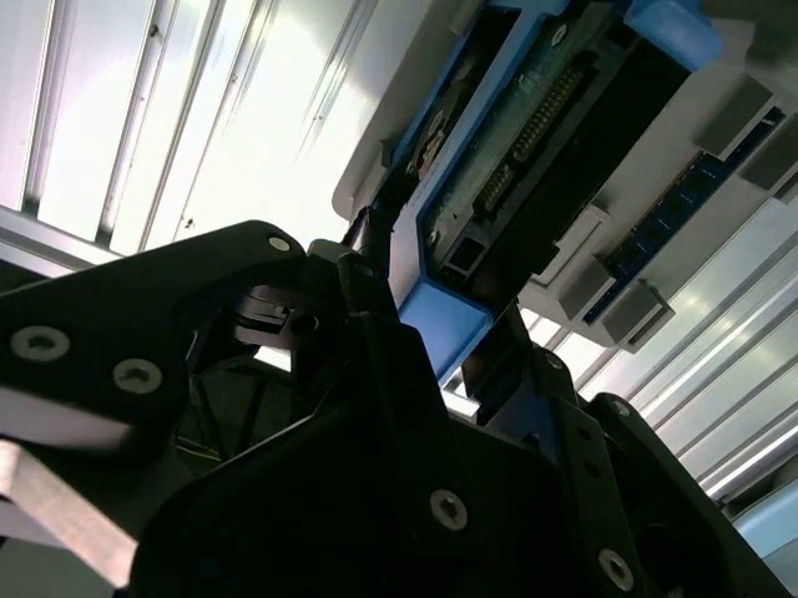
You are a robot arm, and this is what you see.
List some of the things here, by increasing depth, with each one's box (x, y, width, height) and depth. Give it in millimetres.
light blue plastic part: [625, 0, 97, 71], 86 mm
light blue plastic part: [400, 279, 93, 102], 121 mm

